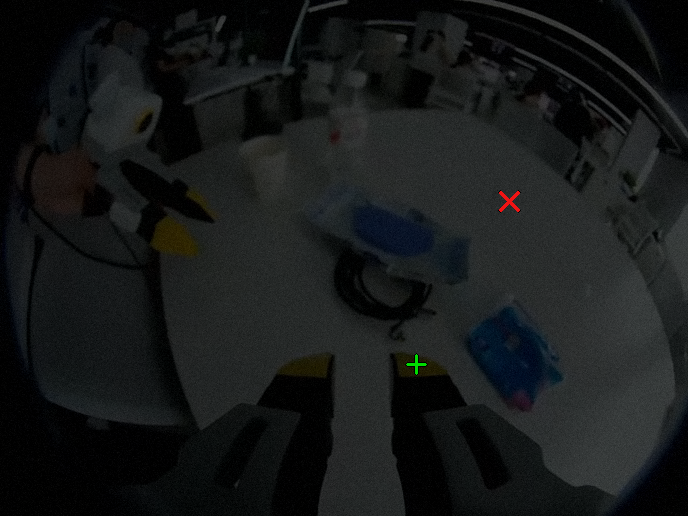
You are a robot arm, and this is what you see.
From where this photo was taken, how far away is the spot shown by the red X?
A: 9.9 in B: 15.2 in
B
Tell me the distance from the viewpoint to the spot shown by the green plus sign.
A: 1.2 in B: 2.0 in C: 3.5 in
C
